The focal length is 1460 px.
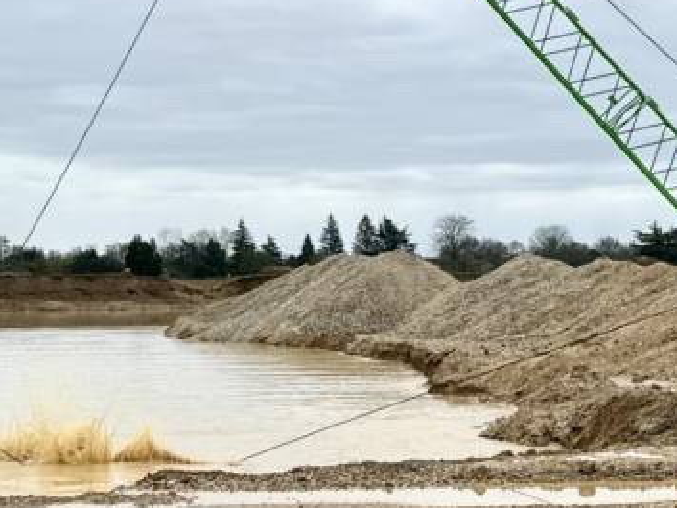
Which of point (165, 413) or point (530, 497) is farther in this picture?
point (165, 413)

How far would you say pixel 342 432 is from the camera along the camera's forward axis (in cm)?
2446

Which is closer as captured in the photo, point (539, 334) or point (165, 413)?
point (165, 413)

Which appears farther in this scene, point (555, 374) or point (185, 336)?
point (185, 336)

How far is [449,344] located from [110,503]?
31.1 metres

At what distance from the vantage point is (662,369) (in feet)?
96.3

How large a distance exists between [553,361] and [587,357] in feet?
3.34

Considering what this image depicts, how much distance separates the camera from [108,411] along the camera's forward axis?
2837 centimetres

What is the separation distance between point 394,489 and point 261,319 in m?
45.2

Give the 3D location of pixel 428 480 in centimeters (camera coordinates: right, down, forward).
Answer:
(102, 253, 1647)

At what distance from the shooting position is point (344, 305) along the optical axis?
58.2 metres

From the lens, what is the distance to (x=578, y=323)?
1645 inches

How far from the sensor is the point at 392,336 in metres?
51.3

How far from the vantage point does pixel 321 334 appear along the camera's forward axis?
182ft

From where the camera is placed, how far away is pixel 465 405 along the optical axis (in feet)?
99.8

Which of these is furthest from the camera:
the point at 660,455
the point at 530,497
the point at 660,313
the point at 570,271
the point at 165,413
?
the point at 570,271

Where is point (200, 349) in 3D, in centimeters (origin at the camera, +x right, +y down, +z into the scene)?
(-500, 348, 5377)

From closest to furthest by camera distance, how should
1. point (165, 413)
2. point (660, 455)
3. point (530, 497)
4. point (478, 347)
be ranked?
1. point (530, 497)
2. point (660, 455)
3. point (165, 413)
4. point (478, 347)

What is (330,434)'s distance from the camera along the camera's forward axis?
79.1 ft

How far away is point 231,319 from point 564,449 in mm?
42907

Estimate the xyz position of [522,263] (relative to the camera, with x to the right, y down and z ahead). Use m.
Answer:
(6.92, 0.36, 54.72)

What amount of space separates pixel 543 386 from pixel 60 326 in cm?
4367

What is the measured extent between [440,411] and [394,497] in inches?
536
